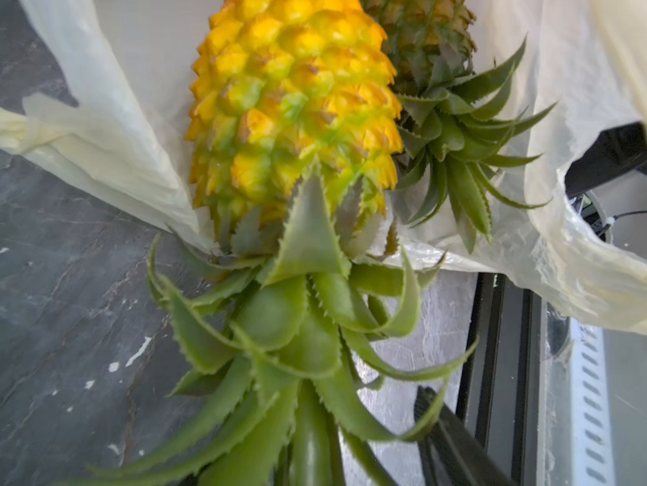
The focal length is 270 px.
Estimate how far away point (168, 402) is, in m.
0.12
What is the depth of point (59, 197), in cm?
13.6
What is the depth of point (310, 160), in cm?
8.2
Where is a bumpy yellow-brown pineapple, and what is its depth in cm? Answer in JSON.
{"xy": [298, 105], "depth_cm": 8.7}
